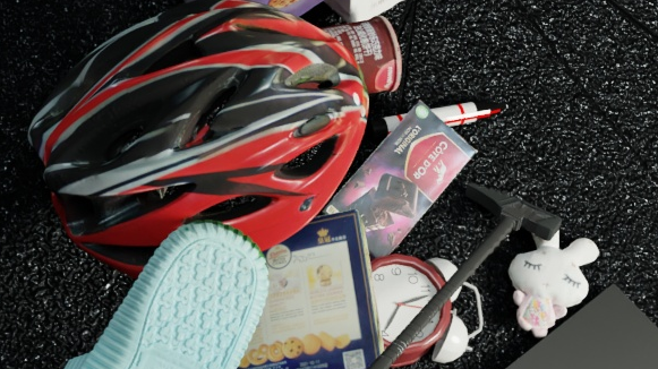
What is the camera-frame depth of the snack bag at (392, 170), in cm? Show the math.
Edge pixels: (467, 142), (370, 253)
Real size across the line of sight ≈ 13.7 cm
Apparent size = √((467 - 370)² + (253 - 142)²) = 147 px
Focal length ≈ 1040 px
Distance from the camera = focal length × real size / apparent size = 1040 × 13.7 / 147 = 96.9 cm
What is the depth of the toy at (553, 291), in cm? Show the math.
Edge pixels: (535, 235), (536, 337)
Real size across the line of sight ≈ 9.6 cm
Apparent size = √((536 - 535)² + (337 - 235)²) = 102 px
Distance from the camera = focal length × real size / apparent size = 1040 × 9.6 / 102 = 97.9 cm
